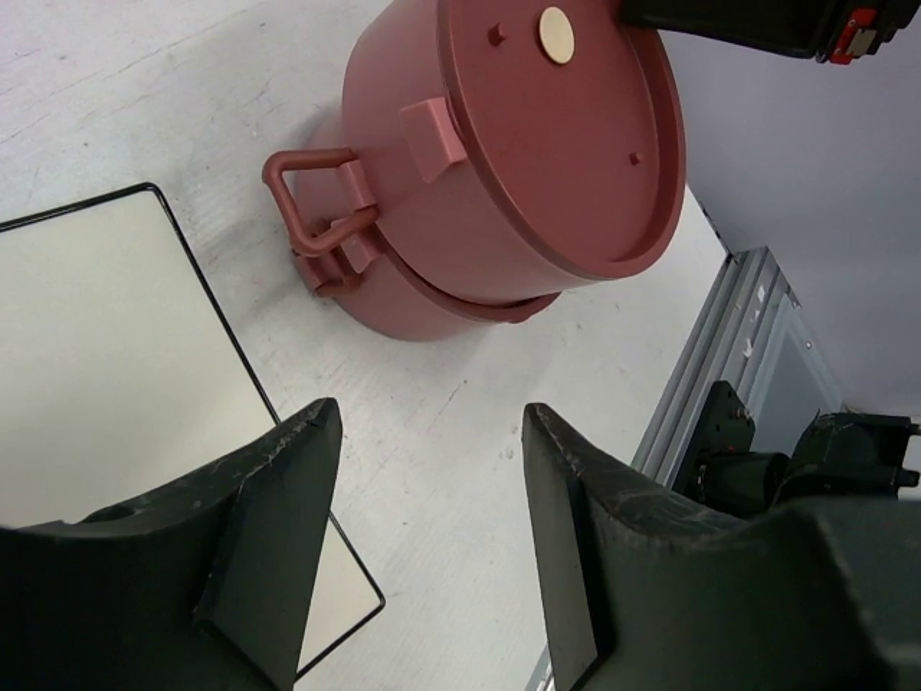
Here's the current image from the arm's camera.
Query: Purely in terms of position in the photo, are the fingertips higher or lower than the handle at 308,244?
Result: Lower.
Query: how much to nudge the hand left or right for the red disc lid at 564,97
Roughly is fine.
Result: Right: 5 cm.
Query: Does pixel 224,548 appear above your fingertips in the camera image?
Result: No.
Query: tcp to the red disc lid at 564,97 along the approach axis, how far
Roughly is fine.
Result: 14 cm.
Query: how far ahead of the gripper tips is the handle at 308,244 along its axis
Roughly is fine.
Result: 8 cm.
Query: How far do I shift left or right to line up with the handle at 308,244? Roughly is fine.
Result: Left: 5 cm.
